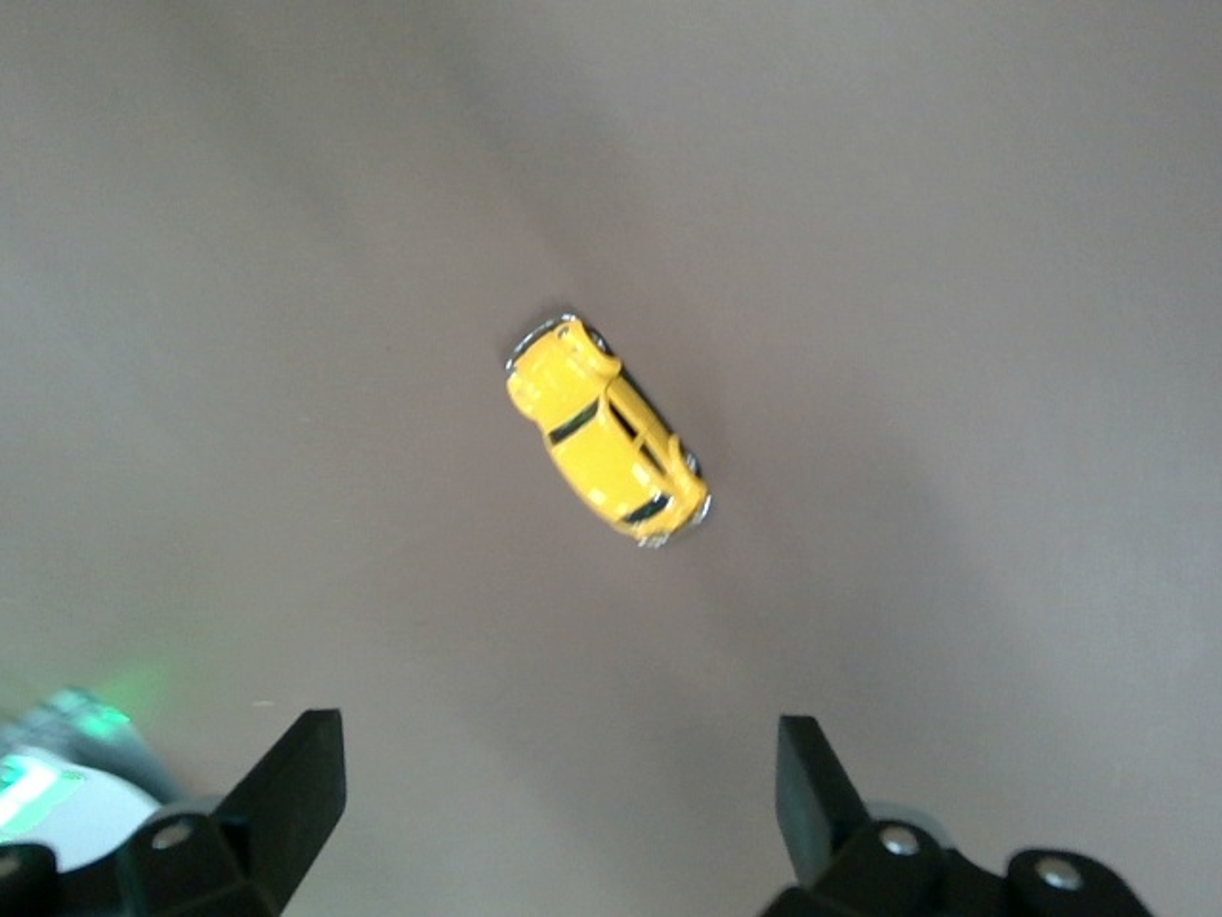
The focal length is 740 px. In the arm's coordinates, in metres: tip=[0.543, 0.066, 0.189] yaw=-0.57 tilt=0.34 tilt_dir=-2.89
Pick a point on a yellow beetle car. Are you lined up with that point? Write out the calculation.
Yellow beetle car: pixel (625, 463)
Spot straight below the gripper: (675, 467)
Gap right in the image ≈ -0.019 m
Gap up in the image ≈ 0.004 m
Image right, in the arm's axes = (cos(yaw), sin(yaw)) = (cos(-0.57), sin(-0.57)) = (0.842, -0.540)
Image up, in the arm's axes = (-sin(yaw), cos(yaw)) = (0.540, 0.842)
Move = gap right × image right + gap up × image up = -0.019 × (0.842, -0.540) + 0.004 × (0.540, 0.842) = (-0.014, 0.014) m
Target = tip + move = (0.543, 0.066) + (-0.014, 0.014) = (0.529, 0.080) m
Length of the move = √((-0.014)² + 0.014²) = 0.01980 m
Lined up (within 0.02 m)? 0.01980 < 0.02, so yes
